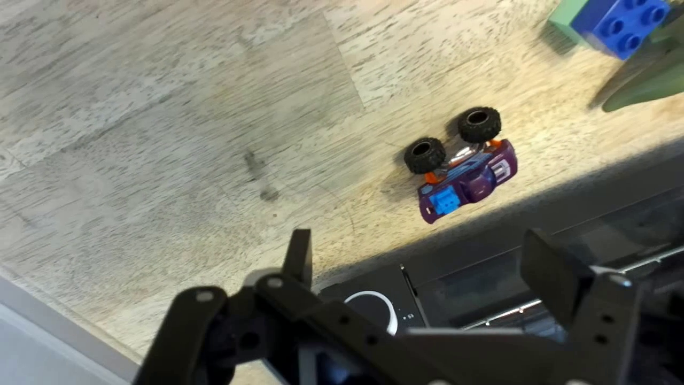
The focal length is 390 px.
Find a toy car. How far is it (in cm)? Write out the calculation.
Position in the image: (464, 178)
Opposite edges: (425, 178), (507, 140)
Apparent span = sqrt((507 - 425)**2 + (178 - 140)**2) = 90 px
Real span ~ 5.7 cm
Depth = focal length * real span / apparent span = 390 * 5.7 / 90 = 24.7 cm
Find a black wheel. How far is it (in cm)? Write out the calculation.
Position in the image: (426, 154)
Opposite edges: (406, 165), (443, 146)
Apparent span = sqrt((443 - 406)**2 + (165 - 146)**2) = 42 px
Real span ~ 2.8 cm
Depth = focal length * real span / apparent span = 390 * 2.8 / 42 = 26.0 cm
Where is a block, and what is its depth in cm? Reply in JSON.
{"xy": [613, 23], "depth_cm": 20.7}
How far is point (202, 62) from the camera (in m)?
0.22
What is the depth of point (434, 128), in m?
0.27
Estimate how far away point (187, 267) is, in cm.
30.9
